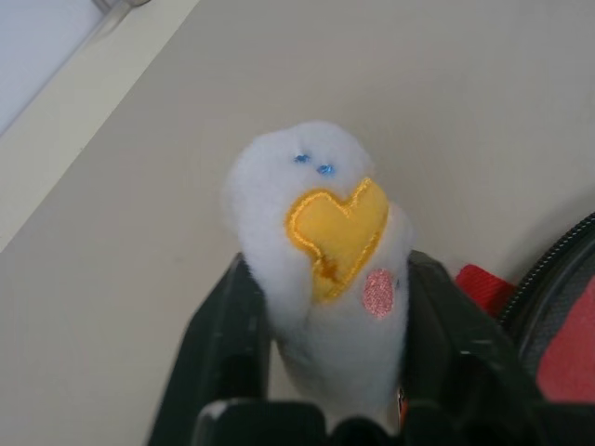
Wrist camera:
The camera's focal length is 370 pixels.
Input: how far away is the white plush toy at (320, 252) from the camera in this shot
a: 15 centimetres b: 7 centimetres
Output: b
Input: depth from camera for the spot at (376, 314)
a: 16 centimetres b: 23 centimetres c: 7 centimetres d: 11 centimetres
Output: c
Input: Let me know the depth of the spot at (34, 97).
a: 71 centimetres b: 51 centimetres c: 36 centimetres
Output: b
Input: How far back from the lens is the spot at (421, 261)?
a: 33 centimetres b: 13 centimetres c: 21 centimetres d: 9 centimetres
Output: d
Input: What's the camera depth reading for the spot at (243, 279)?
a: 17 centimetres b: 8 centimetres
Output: b
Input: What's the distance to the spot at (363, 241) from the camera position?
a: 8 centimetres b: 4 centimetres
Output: a
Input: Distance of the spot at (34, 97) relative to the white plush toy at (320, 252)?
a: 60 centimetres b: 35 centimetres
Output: a
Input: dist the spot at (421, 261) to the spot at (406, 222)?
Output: 1 centimetre
